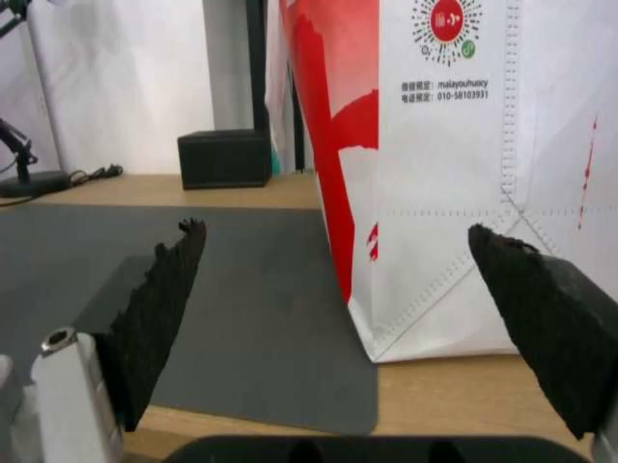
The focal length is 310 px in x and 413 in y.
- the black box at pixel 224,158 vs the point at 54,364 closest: point at 54,364
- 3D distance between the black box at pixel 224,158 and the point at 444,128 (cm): 59.4
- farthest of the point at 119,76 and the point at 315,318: point at 119,76
